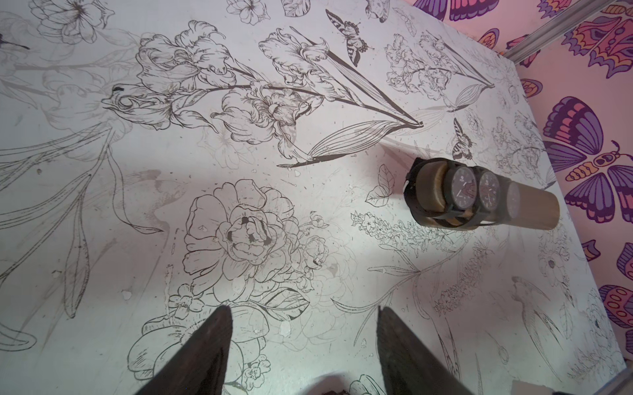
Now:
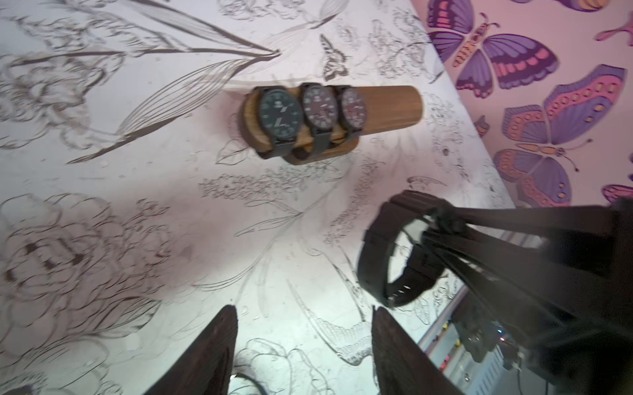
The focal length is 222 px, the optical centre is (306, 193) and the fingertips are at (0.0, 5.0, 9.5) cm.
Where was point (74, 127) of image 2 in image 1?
[285, 141]
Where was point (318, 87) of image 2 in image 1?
[487, 172]
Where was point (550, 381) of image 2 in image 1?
out of view
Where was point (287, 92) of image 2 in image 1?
[468, 170]
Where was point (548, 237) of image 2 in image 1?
out of view
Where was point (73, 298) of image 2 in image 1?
[258, 271]
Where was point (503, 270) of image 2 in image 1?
out of view
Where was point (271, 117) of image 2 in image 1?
[455, 187]
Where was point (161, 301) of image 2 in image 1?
[309, 303]
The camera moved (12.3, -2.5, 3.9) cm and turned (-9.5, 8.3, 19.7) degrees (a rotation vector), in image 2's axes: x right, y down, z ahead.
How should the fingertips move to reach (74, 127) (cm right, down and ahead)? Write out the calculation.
Match in image 1: (285, 141)
Lens distortion: small
With the camera's turn undone = (285, 141) rotated by (9.5, -8.3, -19.7) degrees = (226, 116)
Parallax in x = 226 − 74 = 152 px
Pixels from centre = 226 − 306 = -80 px
Depth = (focal length × move right − pixels from centre × move ahead) ÷ parallax = (222 × 12.3 − (-80) × 3.9) ÷ 152 = (2730.6 − (-312)) ÷ 152 = 3042.6 ÷ 152 = 20.0 cm
Right of the camera ≈ -20.9 cm
Down from the camera ≈ -5.6 cm
From the fingertips = (right, down, depth) − fingertips = (-20.9, -5.6, 20.0) − (0.0, 5.0, 9.5) = (-20.9, -10.6, 10.5) cm
Between the fingers? no
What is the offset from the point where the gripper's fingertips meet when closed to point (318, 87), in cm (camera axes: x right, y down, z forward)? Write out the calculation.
Match in image 1: (487, 172)
Lens distortion: small
With the camera's turn undone = (487, 172) rotated by (9.5, -8.3, -19.7) degrees = (424, 86)
Parallax in x = 424 − 318 = 106 px
Pixels from centre = 424 − 306 = 118 px
Depth = (focal length × move right − pixels from centre × move ahead) ÷ parallax = (222 × 12.3 − 118 × 3.9) ÷ 106 = (2730.6 − 460.2) ÷ 106 = 2270.4 ÷ 106 = 21.4 cm
Right of the camera ≈ 1.2 cm
Down from the camera ≈ -9.6 cm
From the fingertips = (right, down, depth) − fingertips = (1.2, -9.6, 21.4) − (0.0, 5.0, 9.5) = (1.2, -14.6, 11.9) cm
Between the fingers? no
